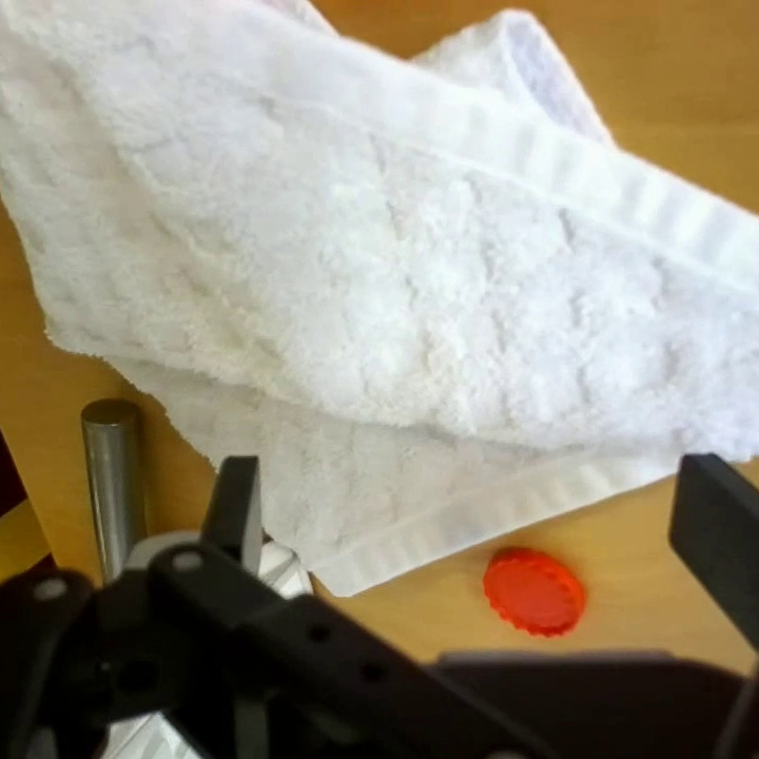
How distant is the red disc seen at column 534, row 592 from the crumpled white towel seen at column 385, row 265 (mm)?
131 mm.
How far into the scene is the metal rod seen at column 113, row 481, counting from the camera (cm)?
31.8 cm.
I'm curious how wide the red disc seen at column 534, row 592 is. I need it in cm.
3.2 cm.
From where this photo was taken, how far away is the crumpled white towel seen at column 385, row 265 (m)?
0.175 m.
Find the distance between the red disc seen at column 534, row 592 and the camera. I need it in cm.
24.8 cm.
